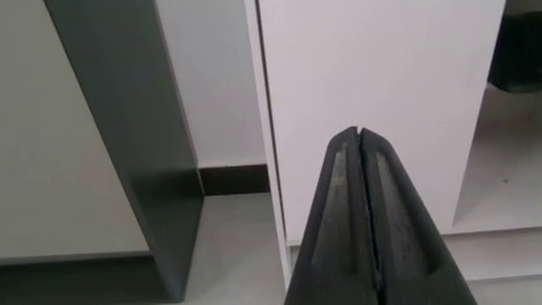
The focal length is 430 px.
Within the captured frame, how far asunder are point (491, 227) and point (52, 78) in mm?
576

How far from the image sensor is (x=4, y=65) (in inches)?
17.80

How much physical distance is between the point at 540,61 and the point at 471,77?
0.162 meters

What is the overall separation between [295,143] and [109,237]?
0.959 ft

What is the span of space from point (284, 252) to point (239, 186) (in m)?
0.294

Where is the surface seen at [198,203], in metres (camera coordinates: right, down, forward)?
(-0.136, 0.102, 0.857)

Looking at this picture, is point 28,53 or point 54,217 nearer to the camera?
point 28,53

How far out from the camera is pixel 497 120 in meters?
0.757

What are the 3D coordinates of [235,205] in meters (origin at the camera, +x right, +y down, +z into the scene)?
(-0.067, 0.107, 0.875)

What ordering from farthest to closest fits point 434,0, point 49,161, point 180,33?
point 180,33 > point 49,161 > point 434,0

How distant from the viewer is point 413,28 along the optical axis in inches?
16.10

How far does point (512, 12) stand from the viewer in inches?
25.39

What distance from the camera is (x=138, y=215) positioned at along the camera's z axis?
58.1cm

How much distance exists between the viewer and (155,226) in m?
0.621

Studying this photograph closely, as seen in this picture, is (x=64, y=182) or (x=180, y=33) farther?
(x=180, y=33)

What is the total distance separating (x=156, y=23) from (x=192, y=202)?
0.318 m

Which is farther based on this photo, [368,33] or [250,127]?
[250,127]

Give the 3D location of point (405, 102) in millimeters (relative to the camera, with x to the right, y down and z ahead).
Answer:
(149, -55, 460)

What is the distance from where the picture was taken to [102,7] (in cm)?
50.8

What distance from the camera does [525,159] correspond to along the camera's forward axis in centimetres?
67.4

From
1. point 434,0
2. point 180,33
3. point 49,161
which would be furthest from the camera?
point 180,33

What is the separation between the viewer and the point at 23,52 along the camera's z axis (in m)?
0.443

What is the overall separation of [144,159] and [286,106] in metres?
0.237
